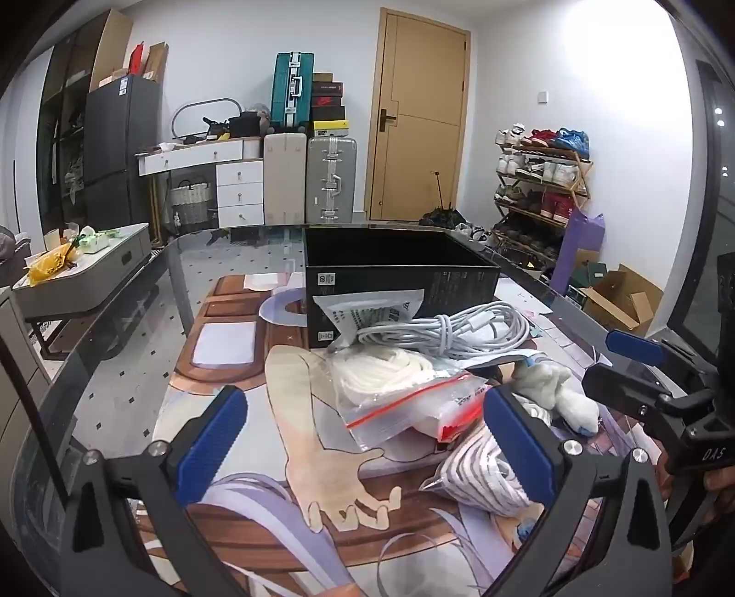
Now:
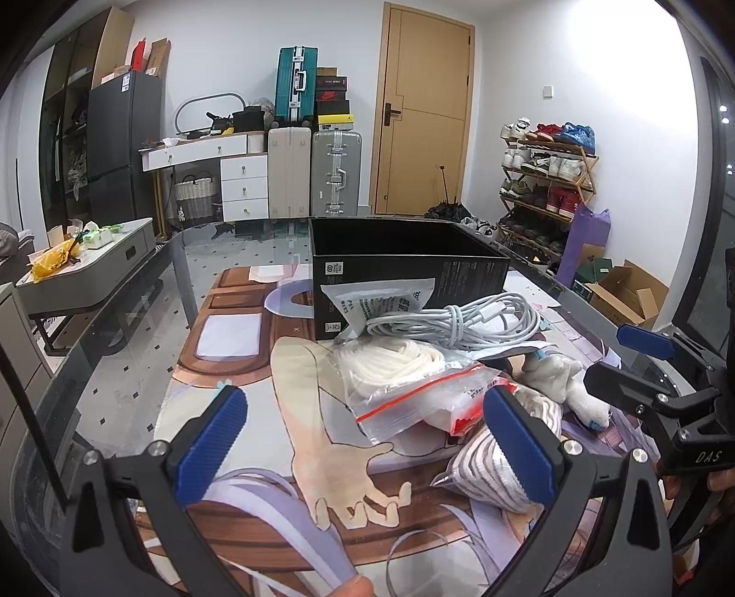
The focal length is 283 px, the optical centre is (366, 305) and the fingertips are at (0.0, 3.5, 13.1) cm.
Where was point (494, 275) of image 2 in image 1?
[484, 284]
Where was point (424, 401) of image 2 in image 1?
[412, 409]
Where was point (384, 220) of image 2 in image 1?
[377, 229]
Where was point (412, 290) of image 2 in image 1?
[401, 301]
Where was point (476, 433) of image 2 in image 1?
[464, 439]
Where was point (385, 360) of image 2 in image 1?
[375, 368]
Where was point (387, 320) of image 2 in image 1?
[377, 329]
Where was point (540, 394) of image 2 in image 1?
[529, 400]
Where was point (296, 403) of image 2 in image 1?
[290, 410]
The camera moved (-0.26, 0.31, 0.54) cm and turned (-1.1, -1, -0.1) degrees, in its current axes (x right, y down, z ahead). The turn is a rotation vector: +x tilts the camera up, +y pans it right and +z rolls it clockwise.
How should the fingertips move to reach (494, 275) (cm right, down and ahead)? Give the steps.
Match in image 1: (484, 284)
Lens distortion: small
Without the rotation = (484, 284) rotated by (1.1, 1, 0.1) degrees = (490, 279)
Parallax in x = 490 - 494 = -4 px, too small to triangulate
Depth by eye: about 23.8 cm
Right of the camera: about 11.6 cm
Down from the camera: about -2.8 cm
From the fingertips = (right, down, depth) - fingertips = (11.6, -2.8, 23.8) - (0.0, 3.5, 13.1) = (11.6, -6.3, 10.7) cm
Is that point where the fingertips would close? no
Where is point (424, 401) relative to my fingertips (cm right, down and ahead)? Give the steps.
Match in image 1: (412, 409)
Lens distortion: small
Without the rotation = (412, 409) rotated by (1.1, 1, 0.1) degrees = (417, 403)
Parallax in x = 417 - 424 = -7 px, too small to triangulate
Depth by eye: about 12.6 cm
Right of the camera: about 2.7 cm
Down from the camera: about 4.5 cm
From the fingertips = (right, down, depth) - fingertips = (2.7, 4.5, 12.6) - (0.0, 3.5, 13.1) = (2.7, 1.0, -0.5) cm
Is that point where the fingertips would close? maybe
